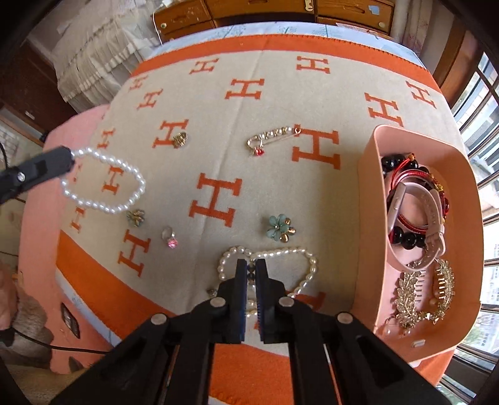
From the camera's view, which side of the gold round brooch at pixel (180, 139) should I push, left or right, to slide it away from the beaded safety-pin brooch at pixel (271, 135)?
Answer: right
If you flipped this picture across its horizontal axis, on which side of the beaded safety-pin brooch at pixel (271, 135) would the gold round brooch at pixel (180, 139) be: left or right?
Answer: left
